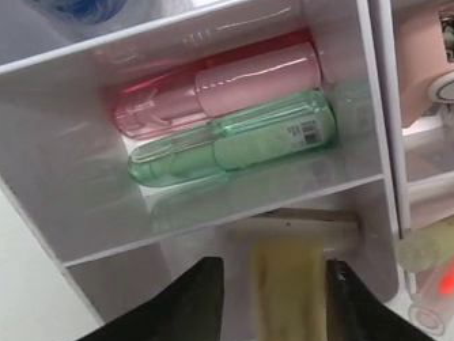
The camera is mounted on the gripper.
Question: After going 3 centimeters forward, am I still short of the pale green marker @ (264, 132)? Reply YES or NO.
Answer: YES

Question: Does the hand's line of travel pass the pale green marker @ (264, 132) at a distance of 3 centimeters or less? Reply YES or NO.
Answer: YES

